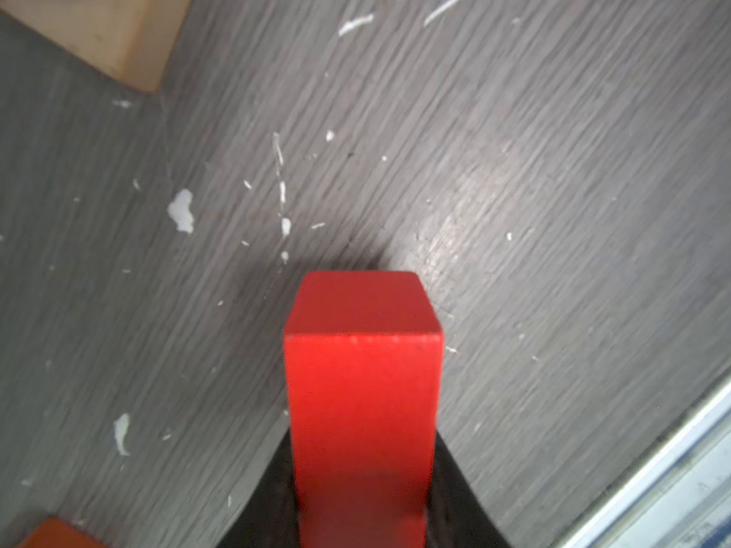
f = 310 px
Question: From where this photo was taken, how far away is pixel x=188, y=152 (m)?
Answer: roughly 0.079 m

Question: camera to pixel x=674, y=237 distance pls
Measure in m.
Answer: roughly 0.103 m

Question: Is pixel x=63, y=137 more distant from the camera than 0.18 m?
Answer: no

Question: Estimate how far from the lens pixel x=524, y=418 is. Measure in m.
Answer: roughly 0.120 m

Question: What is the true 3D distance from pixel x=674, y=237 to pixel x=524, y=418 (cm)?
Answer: roughly 7.7 cm

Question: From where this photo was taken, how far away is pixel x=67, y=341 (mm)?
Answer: roughly 91 mm

